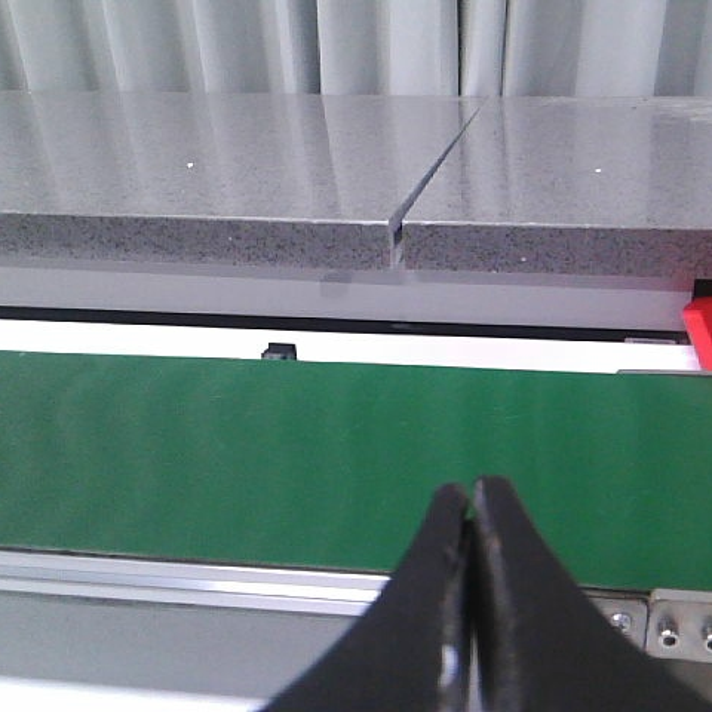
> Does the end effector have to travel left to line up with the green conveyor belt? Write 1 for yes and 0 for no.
0
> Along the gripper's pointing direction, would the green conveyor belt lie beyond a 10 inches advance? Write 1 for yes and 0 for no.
0
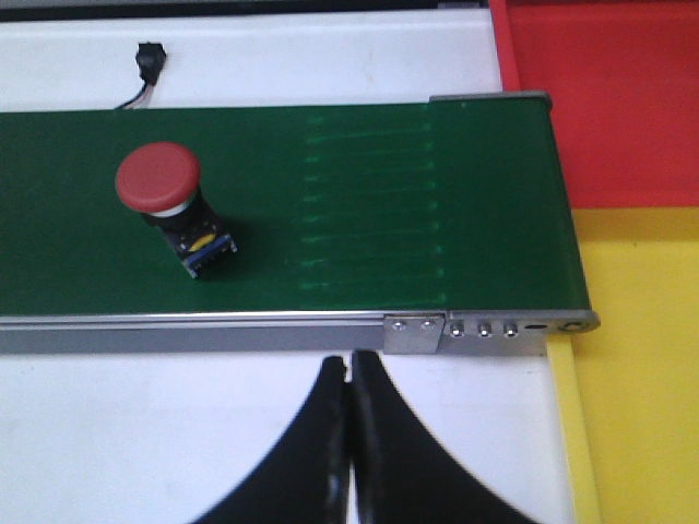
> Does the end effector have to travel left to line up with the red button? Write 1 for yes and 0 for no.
1
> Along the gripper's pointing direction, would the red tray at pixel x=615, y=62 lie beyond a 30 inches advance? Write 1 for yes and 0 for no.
0
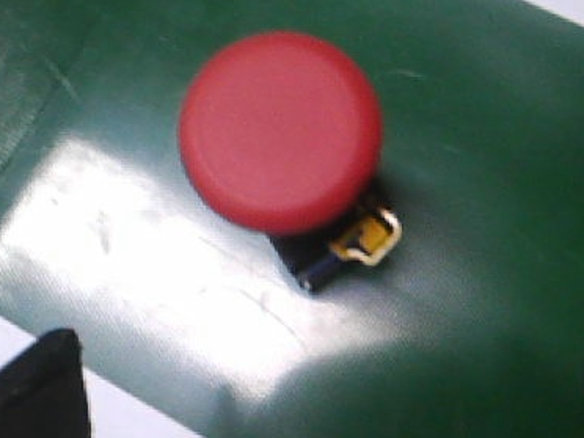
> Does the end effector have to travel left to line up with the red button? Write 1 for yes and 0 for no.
1
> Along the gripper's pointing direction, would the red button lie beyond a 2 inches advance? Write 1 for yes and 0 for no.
0
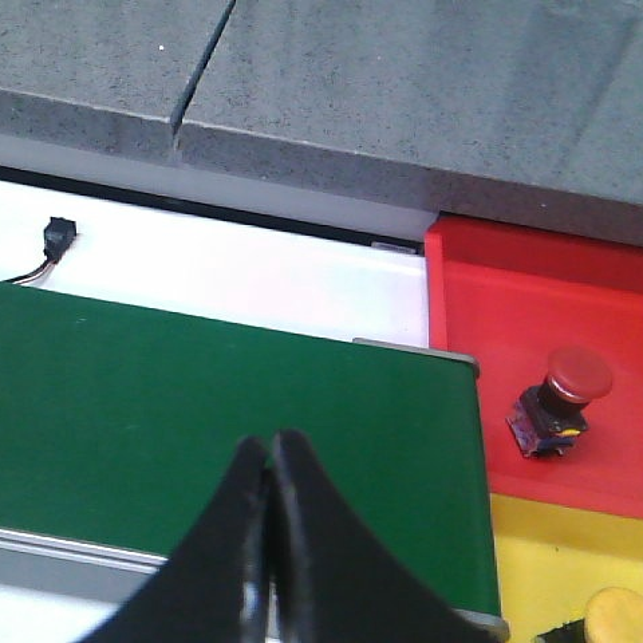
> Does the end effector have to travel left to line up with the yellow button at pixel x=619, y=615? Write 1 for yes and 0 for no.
0
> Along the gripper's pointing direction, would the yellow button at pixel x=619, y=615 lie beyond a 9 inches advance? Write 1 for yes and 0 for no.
0
